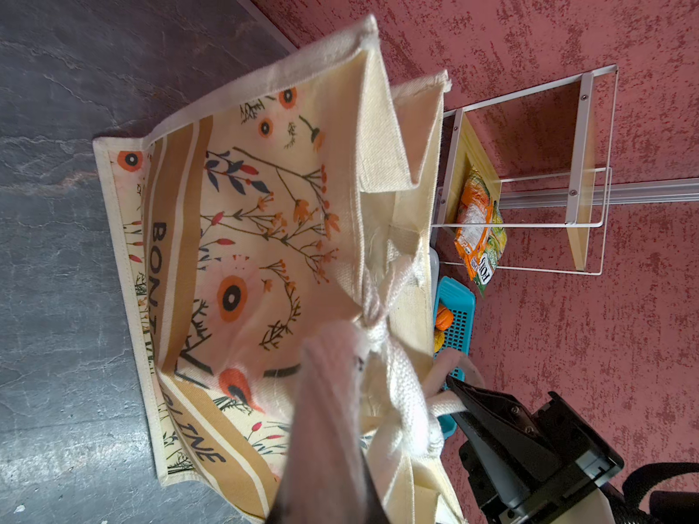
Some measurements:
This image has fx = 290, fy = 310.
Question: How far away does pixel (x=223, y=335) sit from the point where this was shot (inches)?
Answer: 6.8 inches

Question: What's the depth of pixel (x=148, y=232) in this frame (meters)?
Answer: 0.231 meters

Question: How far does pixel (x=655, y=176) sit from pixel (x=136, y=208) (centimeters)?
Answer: 93.1 centimeters

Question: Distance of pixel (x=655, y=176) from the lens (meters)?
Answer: 0.660 meters

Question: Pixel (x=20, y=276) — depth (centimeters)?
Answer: 23.0 centimeters

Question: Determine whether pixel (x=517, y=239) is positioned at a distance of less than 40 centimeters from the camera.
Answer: nope

